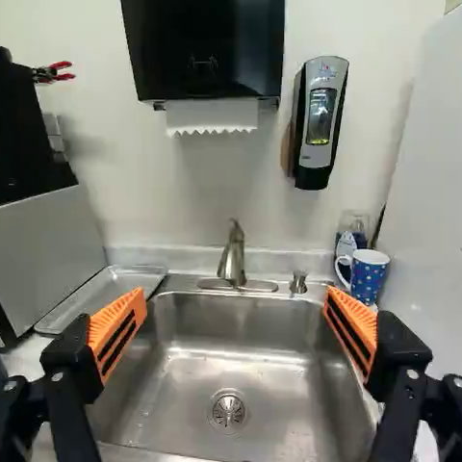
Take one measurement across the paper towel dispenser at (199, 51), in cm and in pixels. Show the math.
Actual size ≈ 28.8 cm
Edges: (129, 51), (282, 51)
Size in the image = 282 - 129 = 153 px
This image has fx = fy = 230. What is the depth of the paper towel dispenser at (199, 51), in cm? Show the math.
Depth = focal length * actual size / size in the image = 230 * 28.8 / 153 = 43.3 cm
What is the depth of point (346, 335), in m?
0.146
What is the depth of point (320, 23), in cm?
53.1
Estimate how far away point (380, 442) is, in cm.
7.9
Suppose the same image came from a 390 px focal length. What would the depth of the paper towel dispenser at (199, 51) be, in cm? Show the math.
Depth = focal length * actual size / size in the image = 390 * 28.8 / 153 = 73.4 cm
